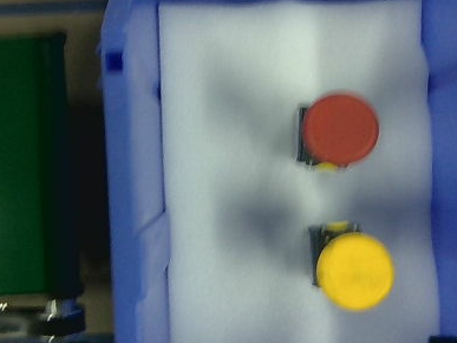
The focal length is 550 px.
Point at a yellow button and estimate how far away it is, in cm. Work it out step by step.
Position in the image: (353, 266)
Edges: (355, 233), (355, 310)
Apparent size = 310 - 233 = 77 px
Real size ≈ 3.8 cm
Depth = focal length × real size / apparent size = 550 × 3.8 / 77 = 27.1 cm
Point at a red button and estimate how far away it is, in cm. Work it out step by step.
Position in the image: (340, 124)
Edges: (302, 130), (378, 130)
Apparent size = 378 - 302 = 76 px
Real size ≈ 3.7 cm
Depth = focal length × real size / apparent size = 550 × 3.7 / 76 = 26.8 cm
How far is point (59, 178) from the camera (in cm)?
31.8
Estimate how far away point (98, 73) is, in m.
0.386
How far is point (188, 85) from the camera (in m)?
0.354
